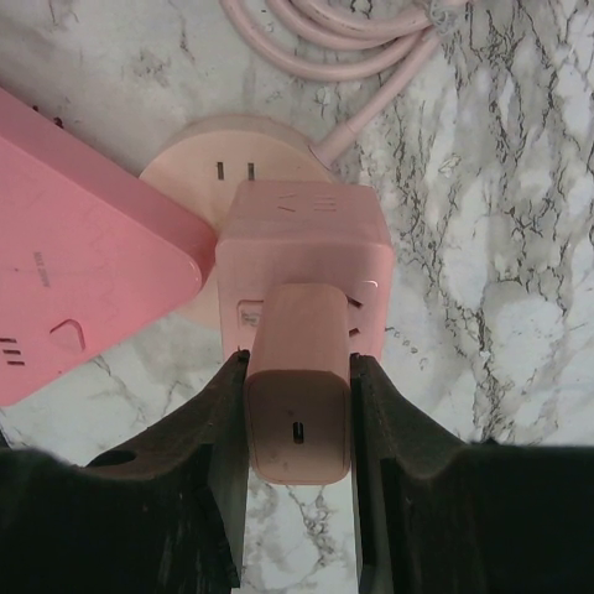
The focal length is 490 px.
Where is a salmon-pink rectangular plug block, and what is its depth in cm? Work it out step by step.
Location: (292, 232)
Edges: (217, 268), (392, 270)
Apparent size = √((392 - 217)² + (270 - 268)²) = 175 px
True size ≈ 5.7 cm
Depth = focal length × true size / apparent size = 490 × 5.7 / 175 = 16.0 cm
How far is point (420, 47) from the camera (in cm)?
20.0
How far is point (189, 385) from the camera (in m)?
0.300
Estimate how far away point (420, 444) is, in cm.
7.8
